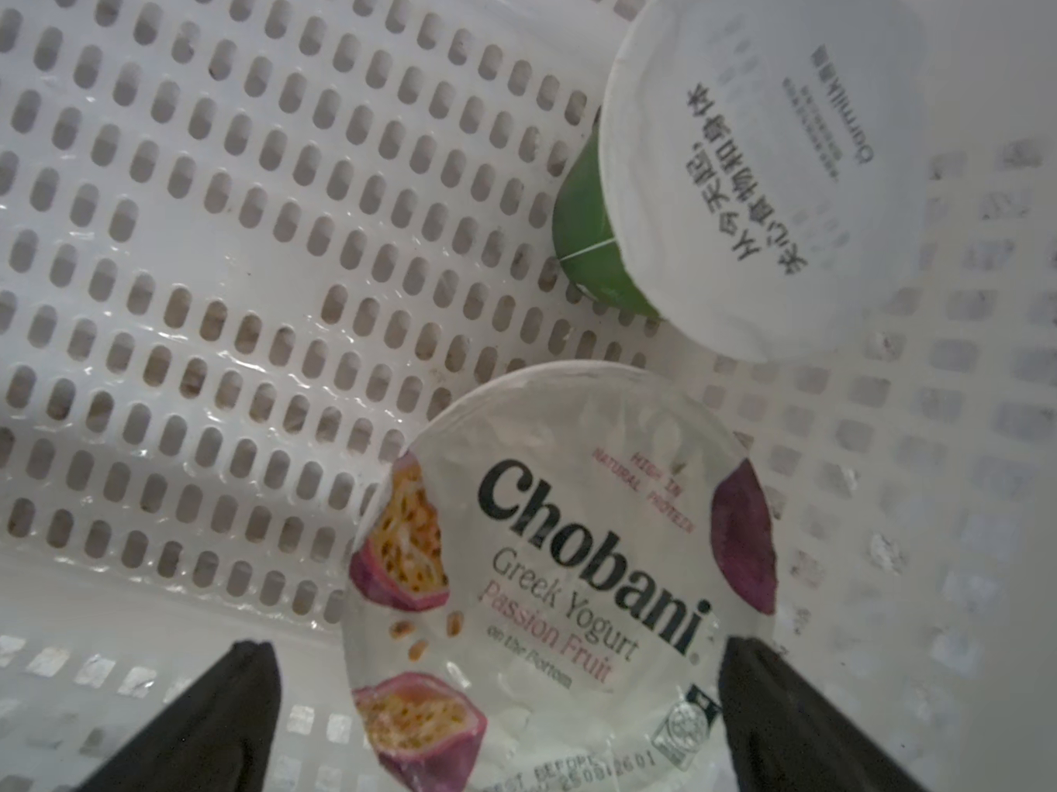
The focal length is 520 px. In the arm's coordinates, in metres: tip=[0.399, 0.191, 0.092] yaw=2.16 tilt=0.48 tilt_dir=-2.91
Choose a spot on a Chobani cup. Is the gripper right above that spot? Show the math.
Chobani cup: at (557, 591)
Where the gripper would land: (496, 636)
Offset right in the image: about 0.013 m
Offset up in the image: about 0.008 m
Image right, in the arm's axes = (cos(yaw), sin(yaw)) = (cos(2.16), sin(2.16)) = (-0.556, 0.831)
Image up, in the arm's axes = (-sin(yaw), cos(yaw)) = (-0.831, -0.556)
Move = offset right * image right + offset up * image up = 0.013 * (-0.556, 0.831) + 0.008 * (-0.831, -0.556) = (-0.014, 0.006) m
New position = tip + move = (0.399, 0.191) + (-0.014, 0.006) = (0.385, 0.197) m
Distance to move = sqrt((-0.014)^2 + 0.006^2) = 0.015 m
Lined up (within 0.02 m)? 0.015 < 0.02, so yes
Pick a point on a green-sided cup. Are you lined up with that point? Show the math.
Green-sided cup: at (737, 188)
Where the gripper would land: (496, 636)
Offset right in the image: about 0.041 m
Offset up in the image: about 0.082 m
Image right, in the arm's axes = (cos(yaw), sin(yaw)) = (cos(2.16), sin(2.16)) = (-0.556, 0.831)
Image up, in the arm's axes = (-sin(yaw), cos(yaw)) = (-0.831, -0.556)
Move = offset right * image right + offset up * image up = 0.041 * (-0.556, 0.831) + 0.082 * (-0.831, -0.556) = (-0.091, -0.012) m
New position = tip + move = (0.399, 0.191) + (-0.091, -0.012) = (0.308, 0.179) m
Distance to move = sqrt((-0.091)^2 + (-0.012)^2) = 0.092 m
Lined up (within 0.02 m)? 0.092 >= 0.02, so no
